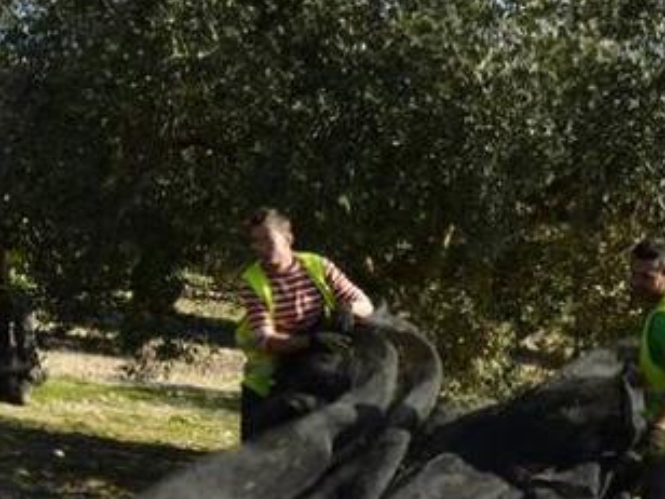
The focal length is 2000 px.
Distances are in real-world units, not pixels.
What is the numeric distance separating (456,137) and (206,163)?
1.69 meters

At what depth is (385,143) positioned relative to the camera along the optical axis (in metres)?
11.8

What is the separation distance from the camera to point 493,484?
9.43 metres

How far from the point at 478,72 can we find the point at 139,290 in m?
2.92

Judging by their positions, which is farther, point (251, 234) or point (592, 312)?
point (592, 312)

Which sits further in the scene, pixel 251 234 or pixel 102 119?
pixel 102 119

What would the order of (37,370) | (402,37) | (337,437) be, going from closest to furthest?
(337,437) < (402,37) < (37,370)

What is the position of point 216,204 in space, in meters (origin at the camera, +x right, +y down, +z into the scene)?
(-0.71, -0.28, 12.28)

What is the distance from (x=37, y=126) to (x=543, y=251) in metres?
3.38

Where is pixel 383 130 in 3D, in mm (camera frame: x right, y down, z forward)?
(292, -689, 11681)

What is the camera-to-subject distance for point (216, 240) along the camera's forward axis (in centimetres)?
1236

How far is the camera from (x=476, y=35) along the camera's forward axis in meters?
11.7

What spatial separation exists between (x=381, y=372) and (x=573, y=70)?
2.70 metres

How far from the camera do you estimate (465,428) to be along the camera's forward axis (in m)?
9.89

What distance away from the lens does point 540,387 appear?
9.92 m

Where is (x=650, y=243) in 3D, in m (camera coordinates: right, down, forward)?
(1.53, -0.03, 9.76)

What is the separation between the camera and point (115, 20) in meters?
12.3

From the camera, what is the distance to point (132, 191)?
1245 centimetres

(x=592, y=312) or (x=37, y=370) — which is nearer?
(x=592, y=312)

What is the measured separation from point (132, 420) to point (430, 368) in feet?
22.1

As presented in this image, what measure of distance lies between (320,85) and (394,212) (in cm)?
90

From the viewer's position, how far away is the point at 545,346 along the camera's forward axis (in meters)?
14.1

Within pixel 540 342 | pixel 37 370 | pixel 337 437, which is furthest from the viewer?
pixel 37 370
